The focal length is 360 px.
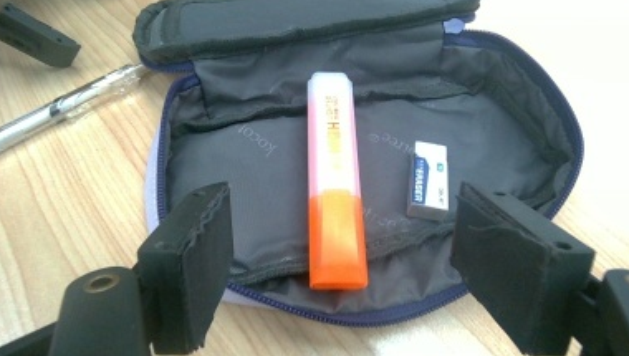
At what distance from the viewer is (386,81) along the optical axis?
0.761ft

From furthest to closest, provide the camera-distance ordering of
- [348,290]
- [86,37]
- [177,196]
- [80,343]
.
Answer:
[86,37] > [177,196] > [348,290] > [80,343]

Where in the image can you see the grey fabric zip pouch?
(360, 151)

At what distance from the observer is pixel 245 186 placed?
184 millimetres

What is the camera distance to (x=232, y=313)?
0.157 meters

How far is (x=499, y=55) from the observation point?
8.48 inches

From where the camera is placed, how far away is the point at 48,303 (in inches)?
6.11

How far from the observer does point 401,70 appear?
9.07 inches

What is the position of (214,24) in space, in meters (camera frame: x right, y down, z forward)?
(-0.063, -0.096, 0.226)

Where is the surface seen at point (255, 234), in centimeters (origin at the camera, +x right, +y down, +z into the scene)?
(-2.8, 2.7, 17.0)

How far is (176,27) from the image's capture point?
220 mm

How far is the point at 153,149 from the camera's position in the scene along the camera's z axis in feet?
0.616

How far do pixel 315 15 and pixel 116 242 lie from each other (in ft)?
0.563

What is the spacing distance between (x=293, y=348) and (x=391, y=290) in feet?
0.159

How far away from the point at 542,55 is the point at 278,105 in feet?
0.662

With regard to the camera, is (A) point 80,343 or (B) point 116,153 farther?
(B) point 116,153

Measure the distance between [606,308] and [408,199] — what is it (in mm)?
119

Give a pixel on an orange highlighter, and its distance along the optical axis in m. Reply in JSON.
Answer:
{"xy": [335, 186], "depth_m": 0.166}
